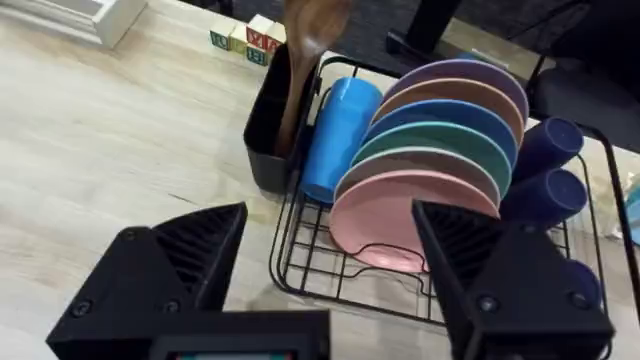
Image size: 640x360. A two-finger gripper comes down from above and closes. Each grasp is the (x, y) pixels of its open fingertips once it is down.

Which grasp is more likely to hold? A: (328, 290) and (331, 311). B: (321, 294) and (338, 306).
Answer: A

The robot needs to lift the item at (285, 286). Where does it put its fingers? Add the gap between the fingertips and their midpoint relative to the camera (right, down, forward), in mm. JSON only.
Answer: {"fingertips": [[352, 318], [358, 294]], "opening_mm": 28, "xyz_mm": [36, 154, 429]}

